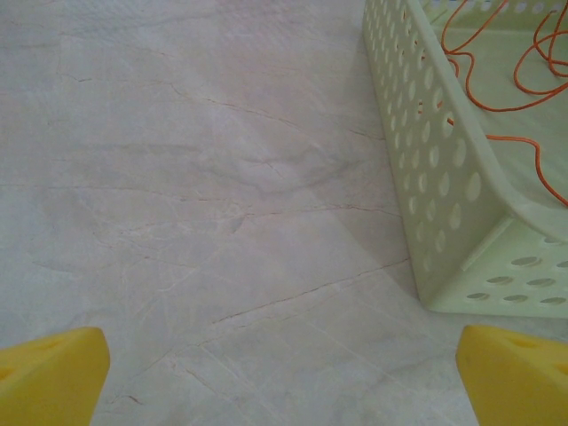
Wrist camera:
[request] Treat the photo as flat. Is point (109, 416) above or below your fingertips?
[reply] Below.
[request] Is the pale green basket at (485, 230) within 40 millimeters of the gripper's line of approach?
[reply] No.
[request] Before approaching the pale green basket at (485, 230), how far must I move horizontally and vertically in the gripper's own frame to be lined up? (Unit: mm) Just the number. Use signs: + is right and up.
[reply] 59, 24
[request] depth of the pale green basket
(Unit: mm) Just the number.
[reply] 100
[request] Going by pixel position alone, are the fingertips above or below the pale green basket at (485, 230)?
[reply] Below.
